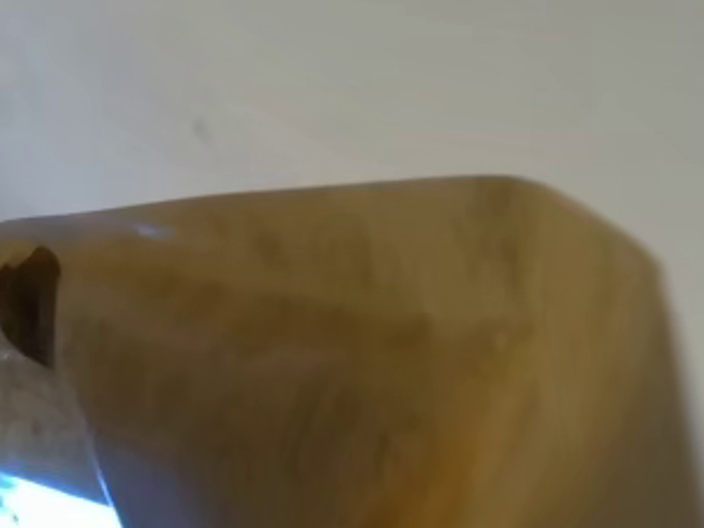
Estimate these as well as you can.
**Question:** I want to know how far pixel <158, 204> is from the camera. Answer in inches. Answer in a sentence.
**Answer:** From the viewpoint of this photo, pixel <158, 204> is 7.0 inches away.

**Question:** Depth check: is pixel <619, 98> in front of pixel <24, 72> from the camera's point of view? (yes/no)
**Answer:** yes

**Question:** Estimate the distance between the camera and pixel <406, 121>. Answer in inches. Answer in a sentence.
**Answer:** Pixel <406, 121> lies at roughly 7.5 inches from the camera.

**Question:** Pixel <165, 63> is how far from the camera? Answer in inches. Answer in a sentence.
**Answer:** The image puts pixel <165, 63> at a depth of 7.8 inches.

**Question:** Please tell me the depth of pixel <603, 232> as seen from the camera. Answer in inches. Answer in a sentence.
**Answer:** From the viewpoint of this photo, pixel <603, 232> is 7.5 inches away.

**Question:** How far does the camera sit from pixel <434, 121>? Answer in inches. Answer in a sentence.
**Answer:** The distance from the camera to pixel <434, 121> is 7.4 inches.

